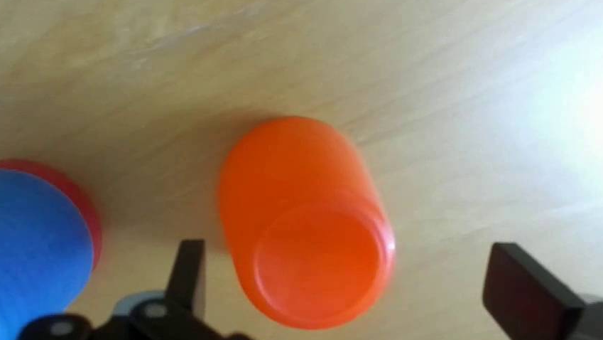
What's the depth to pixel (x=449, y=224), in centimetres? ~27.9 cm.
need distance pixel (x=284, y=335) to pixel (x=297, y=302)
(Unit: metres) ~0.118 m.
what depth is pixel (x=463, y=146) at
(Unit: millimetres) ~269 mm.
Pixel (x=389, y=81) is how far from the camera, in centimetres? ~25.5 cm.
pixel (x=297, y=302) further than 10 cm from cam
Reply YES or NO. YES.
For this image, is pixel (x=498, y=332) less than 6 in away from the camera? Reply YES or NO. NO.
